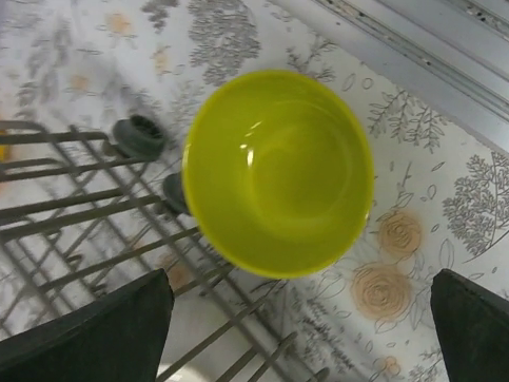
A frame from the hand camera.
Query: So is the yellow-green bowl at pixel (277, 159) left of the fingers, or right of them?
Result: left
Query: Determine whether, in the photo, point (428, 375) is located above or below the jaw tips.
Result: In the photo, point (428, 375) is below the jaw tips.
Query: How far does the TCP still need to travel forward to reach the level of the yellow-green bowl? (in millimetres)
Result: 132 mm ahead.
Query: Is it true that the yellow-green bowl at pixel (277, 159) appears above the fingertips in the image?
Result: Yes.
